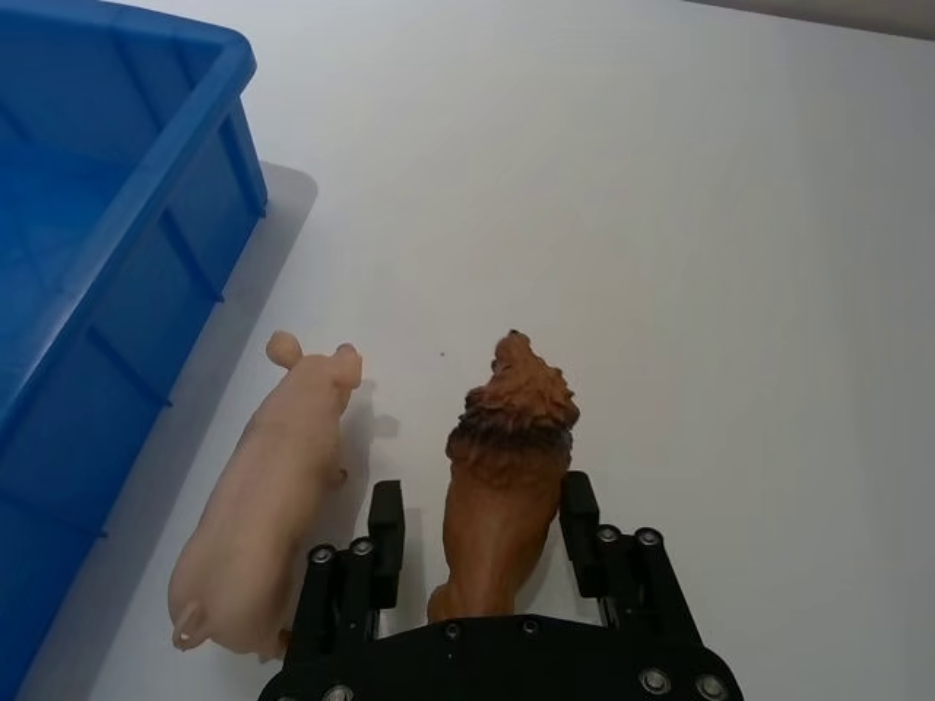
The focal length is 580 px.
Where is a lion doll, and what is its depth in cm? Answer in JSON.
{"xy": [504, 468], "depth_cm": 15.2}
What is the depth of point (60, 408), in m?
0.155
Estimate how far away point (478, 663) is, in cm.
10.4
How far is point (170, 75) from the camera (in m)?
0.217
